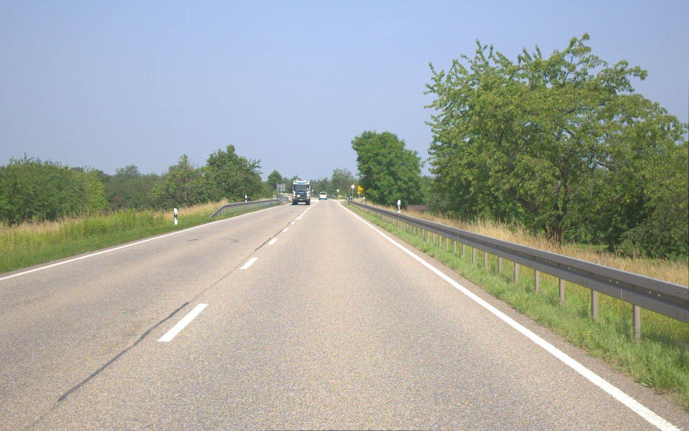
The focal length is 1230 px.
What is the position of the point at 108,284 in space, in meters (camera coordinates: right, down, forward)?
(-3.78, 1.19, 19.95)

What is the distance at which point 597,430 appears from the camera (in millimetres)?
8112

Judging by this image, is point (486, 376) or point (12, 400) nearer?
point (12, 400)

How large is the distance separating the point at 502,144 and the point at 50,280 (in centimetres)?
2912

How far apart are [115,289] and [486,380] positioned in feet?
32.7

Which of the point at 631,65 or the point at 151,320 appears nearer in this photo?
the point at 151,320

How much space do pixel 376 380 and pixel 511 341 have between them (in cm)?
311

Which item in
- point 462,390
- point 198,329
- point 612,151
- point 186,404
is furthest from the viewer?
point 612,151

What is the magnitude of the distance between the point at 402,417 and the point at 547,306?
817 cm

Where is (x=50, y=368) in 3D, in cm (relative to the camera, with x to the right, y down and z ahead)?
(-253, 136, 1068)

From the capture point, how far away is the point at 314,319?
1508 centimetres

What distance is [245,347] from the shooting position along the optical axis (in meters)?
12.3

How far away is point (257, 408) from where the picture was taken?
8.79 metres

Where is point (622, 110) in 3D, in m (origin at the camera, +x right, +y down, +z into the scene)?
(9.42, -3.35, 41.38)

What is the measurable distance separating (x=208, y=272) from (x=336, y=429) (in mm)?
15488

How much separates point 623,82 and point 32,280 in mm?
26668

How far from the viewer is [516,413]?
8639mm

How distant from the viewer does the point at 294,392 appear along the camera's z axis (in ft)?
31.4

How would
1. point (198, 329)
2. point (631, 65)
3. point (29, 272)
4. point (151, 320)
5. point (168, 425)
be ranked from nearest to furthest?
point (168, 425) < point (198, 329) < point (151, 320) < point (29, 272) < point (631, 65)

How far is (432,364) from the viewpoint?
11.2 m

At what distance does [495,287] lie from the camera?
19959 mm

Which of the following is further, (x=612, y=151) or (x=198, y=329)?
(x=612, y=151)

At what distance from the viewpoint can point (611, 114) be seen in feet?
135
